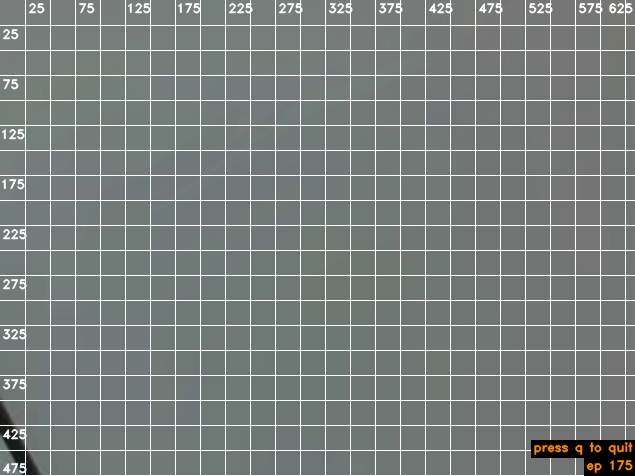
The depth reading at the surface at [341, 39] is 31.7 cm.
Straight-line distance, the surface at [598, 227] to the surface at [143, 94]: 10.0 cm.
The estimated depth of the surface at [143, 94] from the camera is 30.8 cm.
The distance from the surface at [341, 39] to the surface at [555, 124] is 4.9 cm.
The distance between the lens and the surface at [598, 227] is 31.2 cm.
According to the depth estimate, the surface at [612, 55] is 32.3 cm from the camera.
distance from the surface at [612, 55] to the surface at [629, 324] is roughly 5.9 cm
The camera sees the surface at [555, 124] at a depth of 31.7 cm.
